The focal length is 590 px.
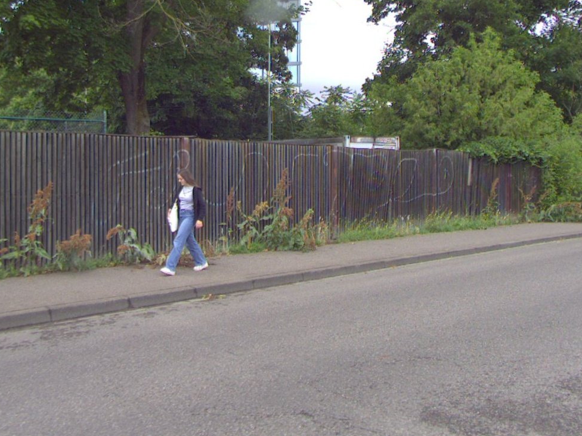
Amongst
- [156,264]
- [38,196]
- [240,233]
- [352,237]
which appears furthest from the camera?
[352,237]

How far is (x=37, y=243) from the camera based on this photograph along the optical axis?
858cm

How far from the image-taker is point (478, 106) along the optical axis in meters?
23.2

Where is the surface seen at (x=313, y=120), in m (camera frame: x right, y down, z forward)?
(1.34, -5.67, 35.46)

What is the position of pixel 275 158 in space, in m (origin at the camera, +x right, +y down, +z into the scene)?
(-0.33, -1.19, 12.13)

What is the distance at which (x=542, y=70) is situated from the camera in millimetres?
26351

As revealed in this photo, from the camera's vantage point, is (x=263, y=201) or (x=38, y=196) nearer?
(x=38, y=196)

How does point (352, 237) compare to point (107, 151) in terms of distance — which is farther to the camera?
point (352, 237)

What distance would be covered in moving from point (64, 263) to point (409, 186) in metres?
9.47

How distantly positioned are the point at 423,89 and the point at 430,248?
13429 mm

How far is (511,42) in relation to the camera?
25.3 m

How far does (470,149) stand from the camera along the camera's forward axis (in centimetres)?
1711

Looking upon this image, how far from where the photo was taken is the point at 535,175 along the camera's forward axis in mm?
20607

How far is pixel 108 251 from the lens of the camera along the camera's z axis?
9389 mm

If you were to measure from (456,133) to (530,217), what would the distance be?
15.6 ft

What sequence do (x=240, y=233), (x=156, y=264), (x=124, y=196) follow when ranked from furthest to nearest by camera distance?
(x=240, y=233), (x=124, y=196), (x=156, y=264)

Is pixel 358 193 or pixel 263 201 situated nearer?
pixel 263 201

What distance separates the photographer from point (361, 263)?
1019 centimetres

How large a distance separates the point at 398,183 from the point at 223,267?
7.31m

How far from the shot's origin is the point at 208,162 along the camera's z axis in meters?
10.9

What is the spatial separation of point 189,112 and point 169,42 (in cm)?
1649

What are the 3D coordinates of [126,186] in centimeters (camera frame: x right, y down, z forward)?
(-280, -50, 969)

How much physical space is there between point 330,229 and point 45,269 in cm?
665
